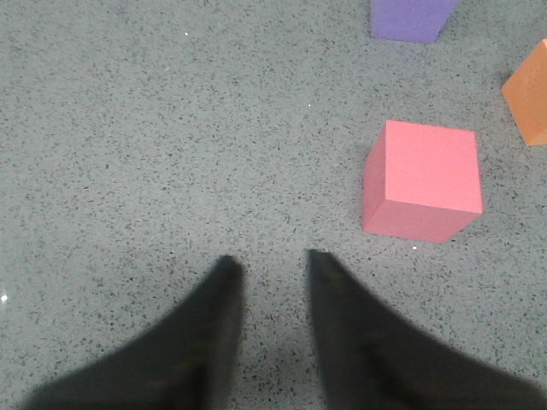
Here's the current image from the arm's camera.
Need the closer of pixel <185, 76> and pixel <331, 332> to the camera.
Pixel <331, 332> is nearer the lens.

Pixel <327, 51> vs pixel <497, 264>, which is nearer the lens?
Pixel <497, 264> is nearer.

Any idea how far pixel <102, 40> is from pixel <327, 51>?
About 20.6 centimetres apart.

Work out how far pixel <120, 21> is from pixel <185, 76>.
~9.1 centimetres

